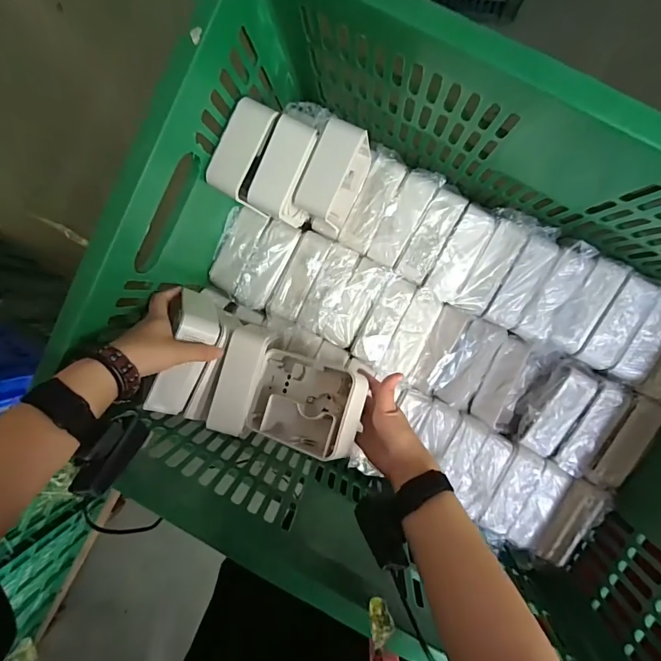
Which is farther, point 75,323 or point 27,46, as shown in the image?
point 27,46

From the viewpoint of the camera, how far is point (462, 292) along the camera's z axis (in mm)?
519

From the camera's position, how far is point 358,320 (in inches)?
21.21

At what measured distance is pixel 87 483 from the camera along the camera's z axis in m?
0.318

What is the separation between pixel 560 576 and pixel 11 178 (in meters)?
1.562

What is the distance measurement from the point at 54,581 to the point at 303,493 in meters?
1.085

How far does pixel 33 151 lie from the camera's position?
114.6 cm

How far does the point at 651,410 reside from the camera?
506 millimetres

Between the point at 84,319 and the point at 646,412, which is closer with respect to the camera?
the point at 84,319

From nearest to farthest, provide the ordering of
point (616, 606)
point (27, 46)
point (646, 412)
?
point (616, 606) < point (646, 412) < point (27, 46)

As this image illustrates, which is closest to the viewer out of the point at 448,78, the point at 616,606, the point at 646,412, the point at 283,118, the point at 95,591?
the point at 448,78

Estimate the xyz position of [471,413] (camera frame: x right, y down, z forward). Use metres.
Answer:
(0.200, 0.118, 0.560)

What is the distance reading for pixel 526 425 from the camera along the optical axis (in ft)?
1.762

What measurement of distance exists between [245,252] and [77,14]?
3.529ft

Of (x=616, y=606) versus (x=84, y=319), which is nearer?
(x=84, y=319)

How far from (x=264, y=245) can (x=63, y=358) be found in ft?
0.895

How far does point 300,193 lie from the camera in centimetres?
40.9

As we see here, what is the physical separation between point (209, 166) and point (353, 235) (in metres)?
0.195

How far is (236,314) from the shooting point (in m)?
0.539

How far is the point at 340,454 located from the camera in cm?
41.2

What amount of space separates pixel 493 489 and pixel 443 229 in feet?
1.163

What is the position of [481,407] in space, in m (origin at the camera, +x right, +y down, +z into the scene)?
(0.212, 0.108, 0.555)

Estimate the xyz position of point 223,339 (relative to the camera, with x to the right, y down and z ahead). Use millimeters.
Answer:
(-123, 10, 455)
